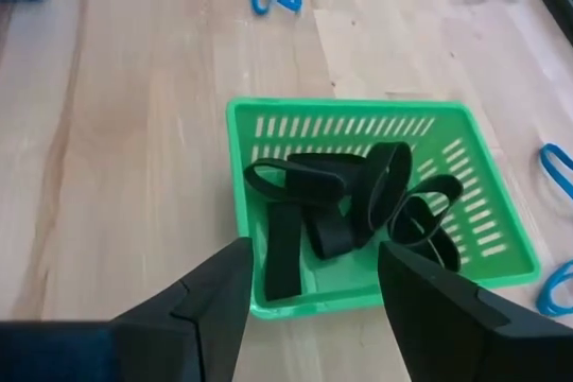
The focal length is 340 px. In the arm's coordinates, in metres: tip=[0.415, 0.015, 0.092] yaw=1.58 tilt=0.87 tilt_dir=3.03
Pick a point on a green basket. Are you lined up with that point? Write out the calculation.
Green basket: pixel (278, 127)
Where the gripper would land, going straight down: (282, 303)
Error right in the picture ≈ -0.008 m
Error up in the picture ≈ 0.094 m
Picture right, in the arm's axes = (cos(yaw), sin(yaw)) = (cos(1.58), sin(1.58)) = (-0.009, 1.000)
Picture up, in the arm's axes = (-sin(yaw), cos(yaw)) = (-1.000, -0.009)
Move = error right · picture right + error up · picture up = -0.008 · (-0.009, 1.000) + 0.094 · (-1.000, -0.009) = (-0.094, -0.009) m
New position = tip + move = (0.415, 0.015) + (-0.094, -0.009) = (0.321, 0.006) m
Length of the move = √((-0.094)² + (-0.009)²) = 0.094 m
Lined up (within 0.02 m)? 0.094 ≥ 0.02, so no
